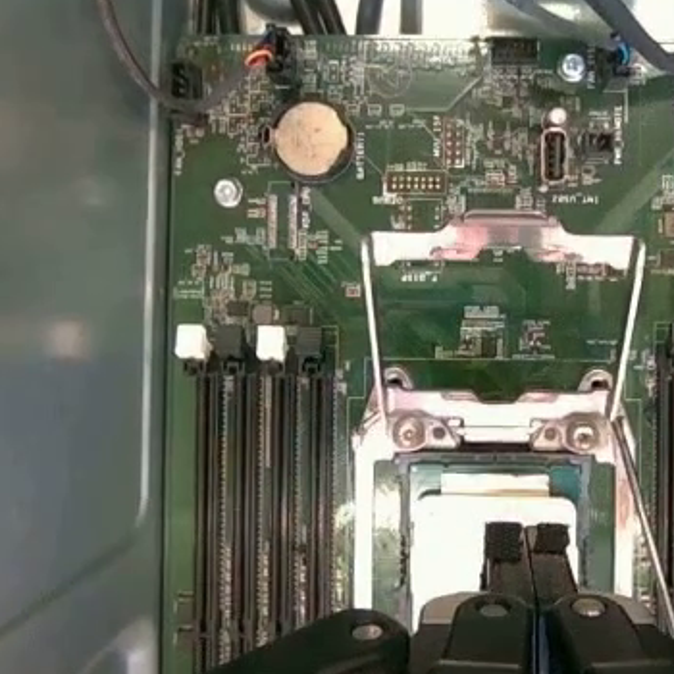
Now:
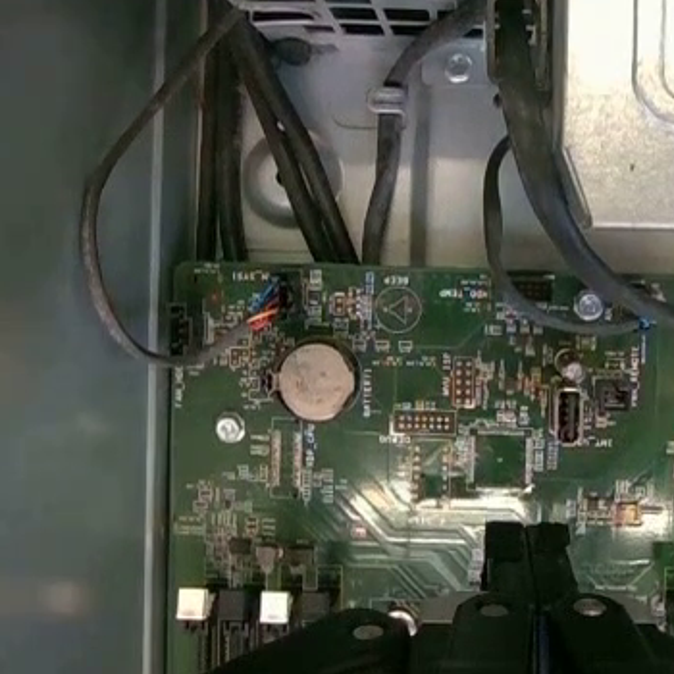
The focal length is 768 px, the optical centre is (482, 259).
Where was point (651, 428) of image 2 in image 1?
[636, 184]
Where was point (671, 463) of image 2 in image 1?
[656, 218]
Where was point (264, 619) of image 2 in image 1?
[261, 354]
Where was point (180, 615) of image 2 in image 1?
[179, 355]
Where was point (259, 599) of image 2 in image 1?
[256, 343]
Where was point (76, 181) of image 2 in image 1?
out of view
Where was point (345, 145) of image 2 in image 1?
out of view
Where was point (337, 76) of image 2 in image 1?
out of view
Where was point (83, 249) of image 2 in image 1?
out of view
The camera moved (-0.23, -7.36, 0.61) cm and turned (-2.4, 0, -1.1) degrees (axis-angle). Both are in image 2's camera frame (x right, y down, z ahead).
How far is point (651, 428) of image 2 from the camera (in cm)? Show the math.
Same point in image 1: (636, 184)
Lens distortion: small
Without the rotation = (636, 184) rotated by (2.4, 0, 1.1) degrees = (638, 154)
Shift in y = 154 - 428 = -274 px
Pixels from centre = 154 - 259 = -105 px
Depth = (focal length * move down - pixels from centre * move ahead) / shift = (768 * (-7.36) - (-105) * 0.61) / (-274) = (-5652.48 - (-64.05)) / (-274) = -5588.43 / (-274) = 20.4 cm
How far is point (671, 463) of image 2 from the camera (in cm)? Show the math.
Same point in image 1: (656, 218)
Lens distortion: small
Without the rotation = (656, 218) rotated by (2.4, 0, 1.1) degrees = (658, 189)
Shift in y = 189 - 463 = -274 px
Pixels from centre = 189 - 259 = -70 px
Depth = (focal length * move down - pixels from centre * move ahead) / shift = (768 * (-7.36) - (-70) * 0.61) / (-274) = (-5652.48 - (-42.7)) / (-274) = -5609.78 / (-274) = 20.5 cm
